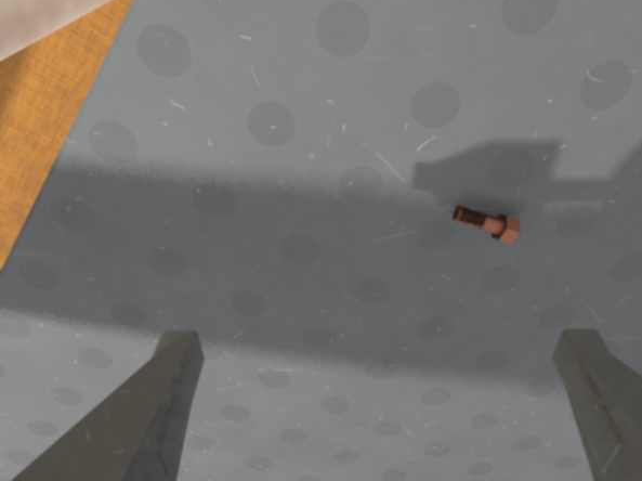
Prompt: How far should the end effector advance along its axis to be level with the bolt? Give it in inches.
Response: 3.9 inches

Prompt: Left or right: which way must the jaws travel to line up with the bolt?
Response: right

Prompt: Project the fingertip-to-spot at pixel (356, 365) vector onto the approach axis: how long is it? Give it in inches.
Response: 4.3 inches

